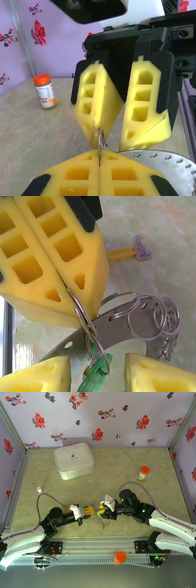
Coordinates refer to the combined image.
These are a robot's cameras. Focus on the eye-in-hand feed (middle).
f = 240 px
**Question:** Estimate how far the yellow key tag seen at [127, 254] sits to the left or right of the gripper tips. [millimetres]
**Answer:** Right: 49 mm.

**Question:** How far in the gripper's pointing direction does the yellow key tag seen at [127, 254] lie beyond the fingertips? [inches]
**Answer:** 10.4 in.

